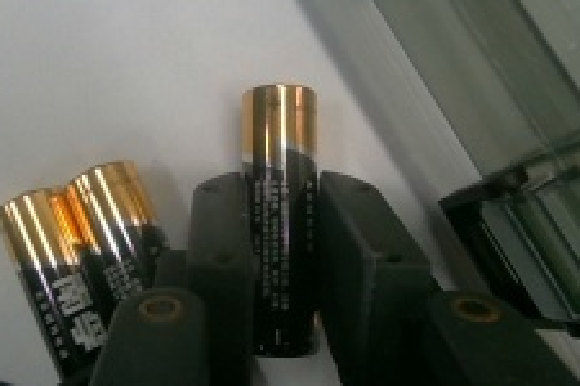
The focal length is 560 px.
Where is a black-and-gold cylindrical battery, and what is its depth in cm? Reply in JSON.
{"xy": [279, 104], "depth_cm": 8.7}
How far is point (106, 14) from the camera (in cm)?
11.9
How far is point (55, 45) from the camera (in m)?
0.119
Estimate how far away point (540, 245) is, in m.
0.081
